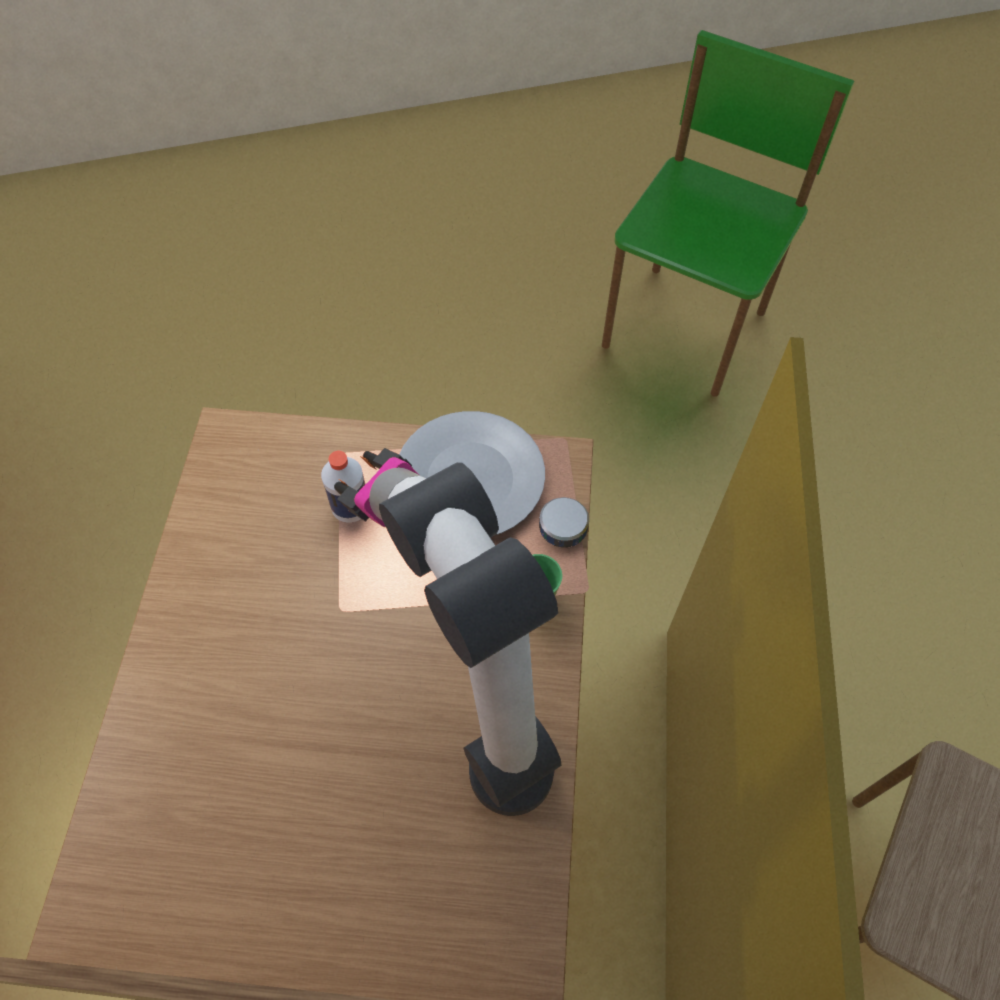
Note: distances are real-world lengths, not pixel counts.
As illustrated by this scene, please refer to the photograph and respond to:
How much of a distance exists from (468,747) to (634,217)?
1802mm

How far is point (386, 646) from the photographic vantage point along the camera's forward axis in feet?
4.91

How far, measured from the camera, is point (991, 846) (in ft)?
5.76

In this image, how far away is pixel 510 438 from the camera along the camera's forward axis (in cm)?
168.5

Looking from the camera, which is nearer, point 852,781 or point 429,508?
point 429,508

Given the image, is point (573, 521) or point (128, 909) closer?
point (128, 909)

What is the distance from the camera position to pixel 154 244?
3189 mm

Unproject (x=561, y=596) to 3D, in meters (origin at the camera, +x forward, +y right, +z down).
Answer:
(1.542, 0.103, 0.161)

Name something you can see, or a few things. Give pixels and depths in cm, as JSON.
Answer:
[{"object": "can", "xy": [564, 522], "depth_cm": 157.3}]

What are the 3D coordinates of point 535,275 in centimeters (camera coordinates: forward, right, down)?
(312.4, 12.0, -76.0)

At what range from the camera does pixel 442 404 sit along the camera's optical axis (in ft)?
9.34

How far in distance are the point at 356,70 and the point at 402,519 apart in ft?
9.45

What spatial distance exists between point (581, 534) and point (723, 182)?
1580 millimetres

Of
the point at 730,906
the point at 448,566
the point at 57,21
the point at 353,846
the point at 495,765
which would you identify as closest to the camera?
the point at 448,566

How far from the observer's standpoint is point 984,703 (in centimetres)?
237.3

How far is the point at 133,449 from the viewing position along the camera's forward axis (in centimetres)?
275.9

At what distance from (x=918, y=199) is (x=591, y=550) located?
1892 millimetres

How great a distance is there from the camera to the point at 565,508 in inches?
62.47
